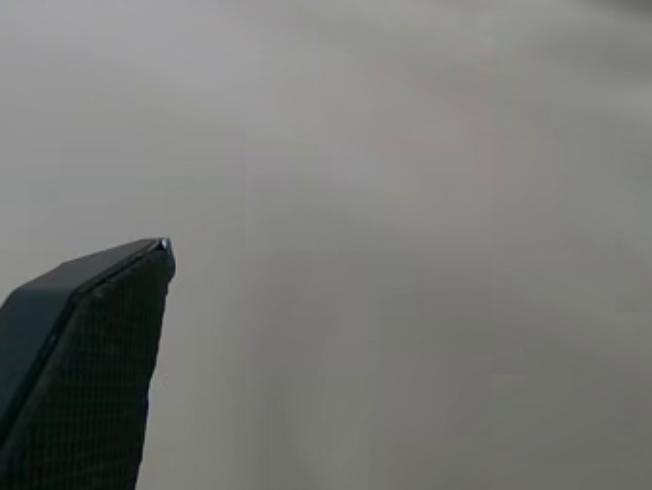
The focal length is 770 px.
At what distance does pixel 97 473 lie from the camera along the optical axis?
0.246 ft

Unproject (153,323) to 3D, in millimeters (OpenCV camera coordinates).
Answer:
(-21, 10, 95)

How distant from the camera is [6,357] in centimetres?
6.9

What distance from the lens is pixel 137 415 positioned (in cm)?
8.8

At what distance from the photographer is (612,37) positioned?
28.1 centimetres

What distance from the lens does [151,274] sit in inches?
3.77

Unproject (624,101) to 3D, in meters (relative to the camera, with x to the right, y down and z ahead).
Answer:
(0.101, -0.049, 0.249)

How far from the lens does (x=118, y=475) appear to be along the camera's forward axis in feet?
0.264

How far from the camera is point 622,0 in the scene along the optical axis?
30.2cm

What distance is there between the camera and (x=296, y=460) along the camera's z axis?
0.155 metres

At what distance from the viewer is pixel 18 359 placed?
0.069 meters
